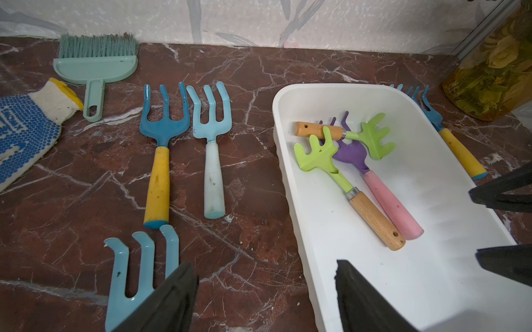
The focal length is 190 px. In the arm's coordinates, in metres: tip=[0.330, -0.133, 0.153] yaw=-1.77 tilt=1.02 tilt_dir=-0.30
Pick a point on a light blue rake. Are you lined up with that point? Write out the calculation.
Light blue rake: pixel (146, 270)
Going straight down, the gripper lands at: (245, 278)
Offset right in the image ≈ -0.107 m
Offset up in the image ≈ 0.007 m
Image right, in the arm's axes = (cos(yaw), sin(yaw)) = (cos(-1.77), sin(-1.77)) = (-0.198, -0.980)
Image up, in the arm's axes = (-sin(yaw), cos(yaw)) = (0.980, -0.198)
Move = offset right × image right + offset up × image up = -0.107 × (-0.198, -0.980) + 0.007 × (0.980, -0.198) = (0.028, 0.103) m
Goal = tip + move = (0.330, -0.133) + (0.028, 0.103) = (0.358, -0.030) m
Length of the move = √(0.028² + 0.103²) = 0.107 m
Lined up (within 0.02 m)? 0.107 ≥ 0.02, so no
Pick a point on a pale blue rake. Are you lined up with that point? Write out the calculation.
Pale blue rake: pixel (213, 160)
Going straight down, the gripper lands at: (245, 278)
Offset right in the image ≈ -0.052 m
Offset up in the image ≈ 0.131 m
Image right, in the arm's axes = (cos(yaw), sin(yaw)) = (cos(-1.77), sin(-1.77)) = (-0.198, -0.980)
Image up, in the arm's axes = (-sin(yaw), cos(yaw)) = (0.980, -0.198)
Move = offset right × image right + offset up × image up = -0.052 × (-0.198, -0.980) + 0.131 × (0.980, -0.198) = (0.139, 0.025) m
Goal = tip + move = (0.330, -0.133) + (0.139, 0.025) = (0.469, -0.108) m
Length of the move = √(0.139² + 0.025²) = 0.141 m
Lined up (within 0.02 m)? 0.141 ≥ 0.02, so no
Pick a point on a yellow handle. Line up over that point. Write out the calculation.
Yellow handle: pixel (159, 160)
Going straight down, the gripper lands at: (245, 278)
Offset right in the image ≈ -0.120 m
Offset up in the image ≈ 0.126 m
Image right, in the arm's axes = (cos(yaw), sin(yaw)) = (cos(-1.77), sin(-1.77)) = (-0.198, -0.980)
Image up, in the arm's axes = (-sin(yaw), cos(yaw)) = (0.980, -0.198)
Move = offset right × image right + offset up × image up = -0.120 × (-0.198, -0.980) + 0.126 × (0.980, -0.198) = (0.147, 0.093) m
Goal = tip + move = (0.330, -0.133) + (0.147, 0.093) = (0.477, -0.040) m
Length of the move = √(0.147² + 0.093²) = 0.174 m
Lined up before moving (within 0.02 m)? 0.174 ≥ 0.02, so no
